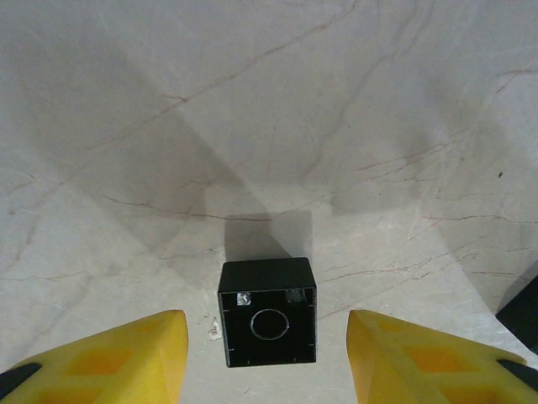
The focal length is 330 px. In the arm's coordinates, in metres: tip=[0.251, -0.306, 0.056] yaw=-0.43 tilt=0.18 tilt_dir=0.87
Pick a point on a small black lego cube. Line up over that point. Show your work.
Small black lego cube: pixel (266, 295)
Where the gripper would land: (264, 301)
Error right in the picture ≈ 0.000 m
Error up in the picture ≈ 0.002 m
Picture right, in the arm's axes = (cos(yaw), sin(yaw)) = (cos(-0.43), sin(-0.43)) = (0.909, -0.417)
Picture up, in the arm's axes = (-sin(yaw), cos(yaw)) = (0.417, 0.909)
Move = error right * picture right + error up * picture up = 0.000 * (0.909, -0.417) + 0.002 * (0.417, 0.909) = (0.001, 0.002) m
Target = tip + move = (0.251, -0.306) + (0.001, 0.002) = (0.252, -0.304) m
Distance to move = sqrt(0.001^2 + 0.002^2) = 0.002 m
Lined up to begin with (within 0.02 m)? 0.002 < 0.02, so yes
